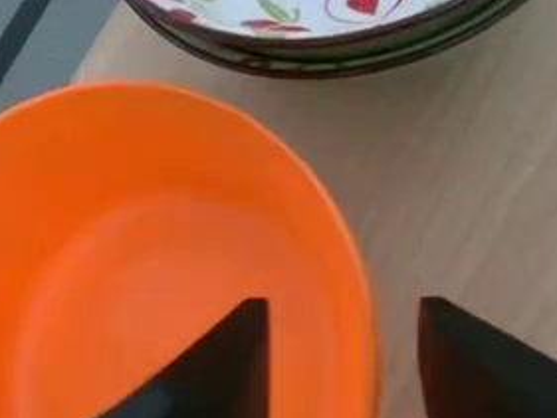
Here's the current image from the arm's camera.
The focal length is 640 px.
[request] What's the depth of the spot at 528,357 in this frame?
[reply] 7.9 centimetres.
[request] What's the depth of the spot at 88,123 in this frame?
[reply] 15.2 centimetres.
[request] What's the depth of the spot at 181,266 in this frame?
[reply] 17.0 centimetres.
